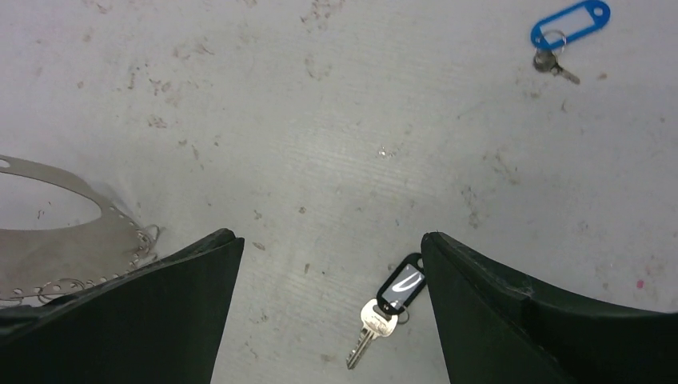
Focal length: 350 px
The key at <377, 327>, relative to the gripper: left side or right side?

right

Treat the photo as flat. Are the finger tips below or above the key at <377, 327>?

above

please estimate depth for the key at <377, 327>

0.241 metres

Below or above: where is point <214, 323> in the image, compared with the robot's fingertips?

below

